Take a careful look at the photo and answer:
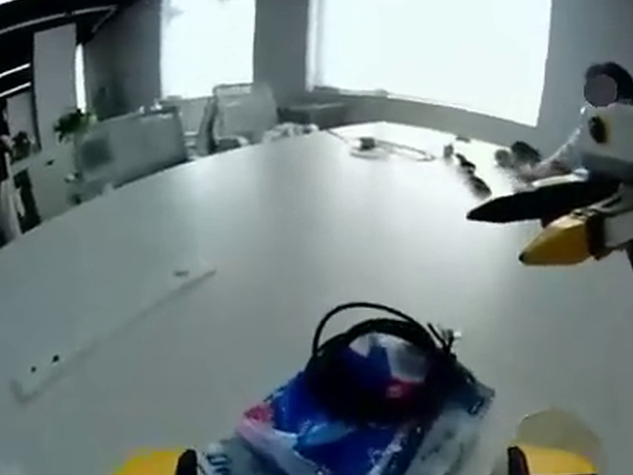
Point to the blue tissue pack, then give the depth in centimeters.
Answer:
(350,451), 19.1 centimeters

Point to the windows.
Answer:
(439, 0)

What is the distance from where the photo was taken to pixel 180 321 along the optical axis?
344 millimetres

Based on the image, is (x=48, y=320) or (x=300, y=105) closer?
(x=48, y=320)

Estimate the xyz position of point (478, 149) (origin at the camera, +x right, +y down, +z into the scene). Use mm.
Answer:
(656, -389, 1307)

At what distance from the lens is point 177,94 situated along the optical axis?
3762mm

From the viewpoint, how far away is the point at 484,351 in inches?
11.80

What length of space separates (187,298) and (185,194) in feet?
1.358

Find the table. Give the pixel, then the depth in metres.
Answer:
(277, 230), 0.545 metres

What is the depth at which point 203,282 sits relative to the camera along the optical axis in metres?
0.413

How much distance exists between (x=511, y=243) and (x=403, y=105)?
1.947m

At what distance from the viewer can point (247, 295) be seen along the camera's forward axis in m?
0.386

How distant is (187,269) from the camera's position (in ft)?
1.451

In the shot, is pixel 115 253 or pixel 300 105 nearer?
pixel 115 253

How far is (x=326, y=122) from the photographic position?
7.514 ft

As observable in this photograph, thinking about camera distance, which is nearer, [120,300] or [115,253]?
[120,300]

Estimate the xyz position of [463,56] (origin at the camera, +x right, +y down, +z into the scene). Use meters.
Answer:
(0.903, -1.223, 1.900)

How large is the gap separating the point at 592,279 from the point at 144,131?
2.046 m

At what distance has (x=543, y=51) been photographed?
1565mm

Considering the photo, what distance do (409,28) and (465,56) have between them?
43.0 centimetres
